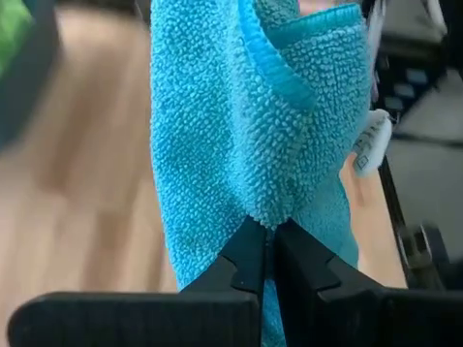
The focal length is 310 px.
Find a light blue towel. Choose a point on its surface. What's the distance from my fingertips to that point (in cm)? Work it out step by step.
Where the fingertips would meet: at (269, 232), depth ≈ 11.0 cm
Light blue towel: at (261, 71), depth ≈ 8.9 cm
Forward = object depth - fingertip depth = 8.9 - 11.0 = -2.1 cm
Right of the fingertips ≈ -0.4 cm
Down from the fingertips ≈ -4.9 cm
Straight-line distance = √(forward² + right² + down²) = √((-2.1)² + (-0.4)² + (-4.9)²) = 5.3 cm
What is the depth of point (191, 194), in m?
0.114
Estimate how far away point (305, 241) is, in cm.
8.3
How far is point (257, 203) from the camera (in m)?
0.097
